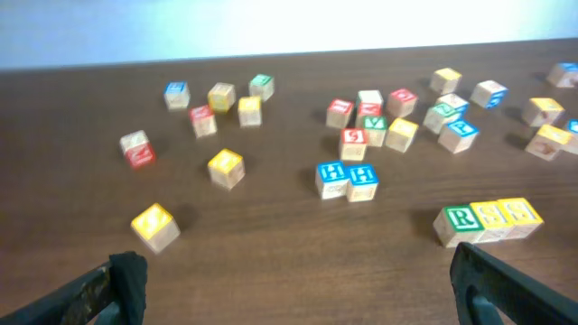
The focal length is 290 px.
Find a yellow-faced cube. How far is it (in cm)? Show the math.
Location: (155, 227)
Edges: (143, 212), (169, 242)
Span in pixels = √((169 - 143)² + (242 - 212)²) = 40 px
Physical span ≈ 4.1 cm
Distance = focal length · physical span / span in pixels = 290 · 4.1 / 40 = 29.7 cm
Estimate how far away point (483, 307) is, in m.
0.08
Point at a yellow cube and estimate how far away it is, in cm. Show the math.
Location: (517, 208)
Edges: (518, 198), (524, 236)
Span in pixels = √((524 - 518)² + (236 - 198)²) = 38 px
Physical span ≈ 4.0 cm
Distance = focal length · physical span / span in pixels = 290 · 4.0 / 38 = 30.5 cm
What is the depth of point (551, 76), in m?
0.53
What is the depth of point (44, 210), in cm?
34.3
